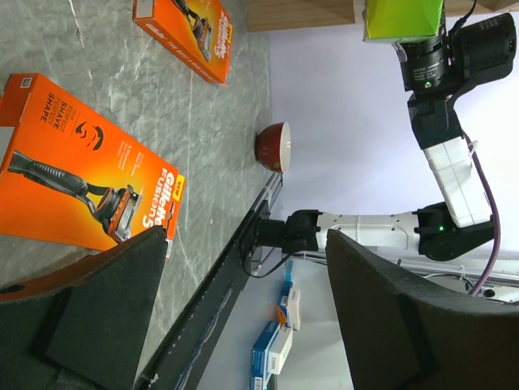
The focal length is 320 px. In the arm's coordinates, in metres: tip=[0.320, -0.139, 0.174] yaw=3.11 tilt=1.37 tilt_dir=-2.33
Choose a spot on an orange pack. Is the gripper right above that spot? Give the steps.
Orange pack: pixel (82, 184)
Spot straight below the gripper: (26, 219)
Gap right in the picture ≈ 0.042 m
Gap up in the picture ≈ 0.020 m
Picture right, in the arm's axes = (cos(yaw), sin(yaw)) = (cos(3.11), sin(3.11)) = (-1.000, 0.032)
Picture up, in the arm's axes = (-sin(yaw), cos(yaw)) = (-0.032, -1.000)
Move = gap right × picture right + gap up × picture up = 0.042 × (-1.000, 0.032) + 0.020 × (-0.032, -1.000) = (-0.043, -0.019) m
Goal = tip + move = (0.320, -0.139) + (-0.043, -0.019) = (0.277, -0.158) m
Length of the move = √((-0.043)² + (-0.019)²) = 0.047 m
Lined up (within 0.02 m)? 0.047 ≥ 0.02, so no
